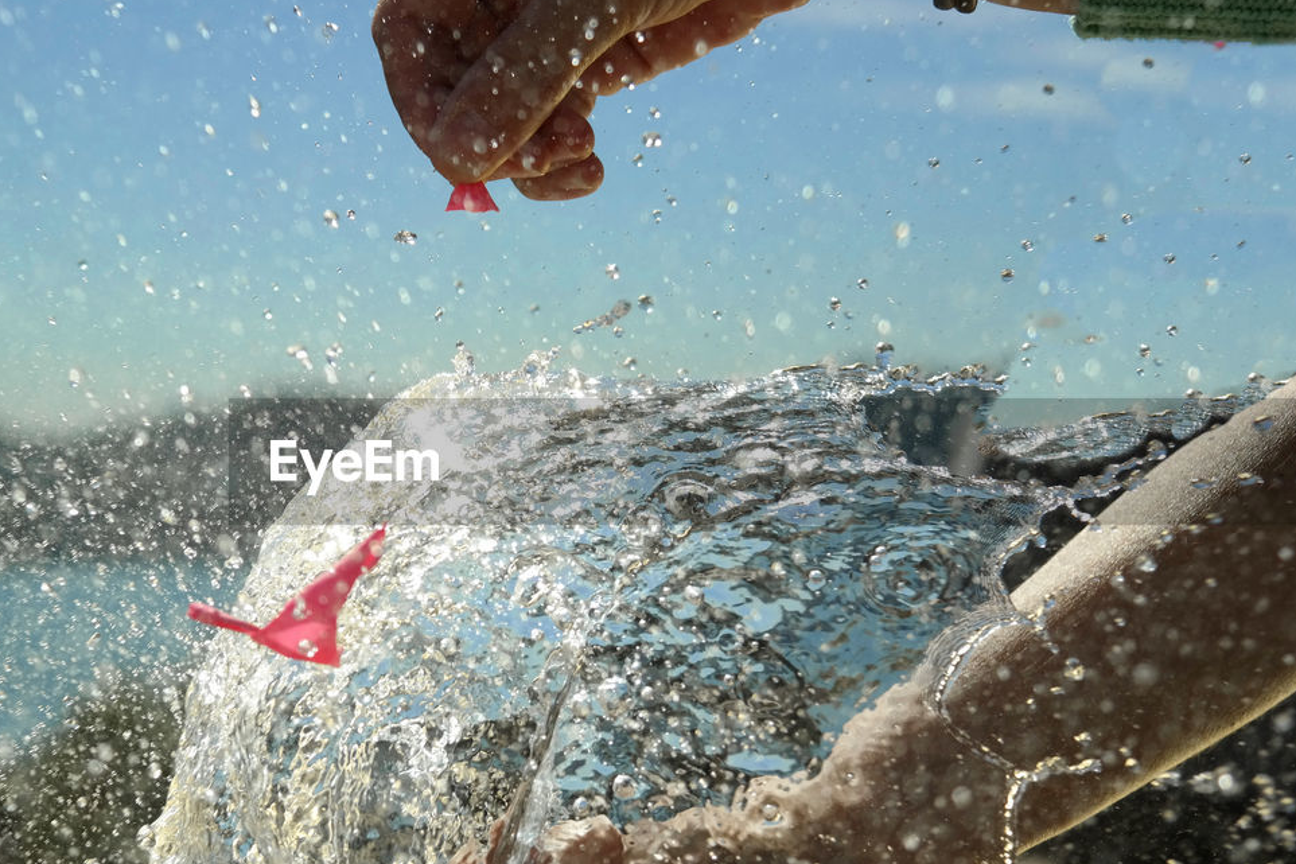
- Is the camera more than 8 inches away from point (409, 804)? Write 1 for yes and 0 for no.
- 1
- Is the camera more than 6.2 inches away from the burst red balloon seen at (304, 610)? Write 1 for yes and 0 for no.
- 1
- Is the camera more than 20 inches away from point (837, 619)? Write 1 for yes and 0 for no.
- 0
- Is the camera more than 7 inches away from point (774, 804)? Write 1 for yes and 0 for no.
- 1
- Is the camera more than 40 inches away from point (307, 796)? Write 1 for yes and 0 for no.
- 0
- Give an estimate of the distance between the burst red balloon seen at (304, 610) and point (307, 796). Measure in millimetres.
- Roughly 58 millimetres
